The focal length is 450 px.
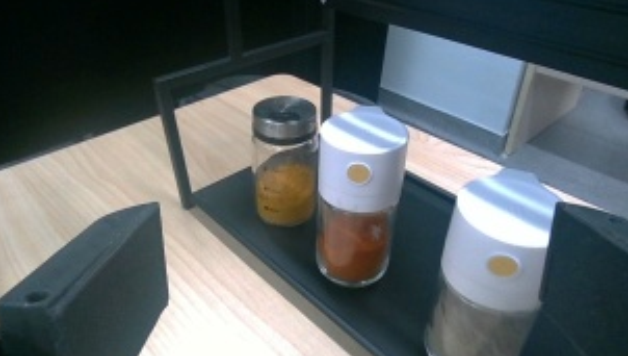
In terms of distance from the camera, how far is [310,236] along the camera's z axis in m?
0.43

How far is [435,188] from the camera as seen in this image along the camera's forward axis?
481 millimetres

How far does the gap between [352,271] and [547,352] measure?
6.02 inches

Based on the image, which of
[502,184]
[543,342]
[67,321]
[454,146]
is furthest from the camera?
[454,146]

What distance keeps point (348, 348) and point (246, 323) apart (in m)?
0.08

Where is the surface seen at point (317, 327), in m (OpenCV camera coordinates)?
(0.003, 0.119, 0.355)

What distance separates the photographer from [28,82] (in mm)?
759

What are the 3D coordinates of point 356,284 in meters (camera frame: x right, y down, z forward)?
(0.035, 0.087, 0.368)

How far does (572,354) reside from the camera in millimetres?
319

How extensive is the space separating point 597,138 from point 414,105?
75.3cm

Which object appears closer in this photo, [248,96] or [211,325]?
[211,325]

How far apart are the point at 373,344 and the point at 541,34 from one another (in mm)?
247

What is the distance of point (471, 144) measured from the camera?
1.78 meters

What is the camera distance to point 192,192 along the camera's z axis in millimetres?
481

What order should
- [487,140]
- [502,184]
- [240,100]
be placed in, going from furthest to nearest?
1. [487,140]
2. [240,100]
3. [502,184]

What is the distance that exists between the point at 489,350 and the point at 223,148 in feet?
1.36

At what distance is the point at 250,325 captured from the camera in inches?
14.05

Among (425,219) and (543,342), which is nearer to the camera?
(543,342)

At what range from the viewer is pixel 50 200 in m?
0.50

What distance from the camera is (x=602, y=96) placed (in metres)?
2.16

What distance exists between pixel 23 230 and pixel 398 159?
393mm

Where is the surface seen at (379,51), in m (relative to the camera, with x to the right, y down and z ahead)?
(0.263, -0.508, 1.835)

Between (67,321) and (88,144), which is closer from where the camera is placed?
(67,321)
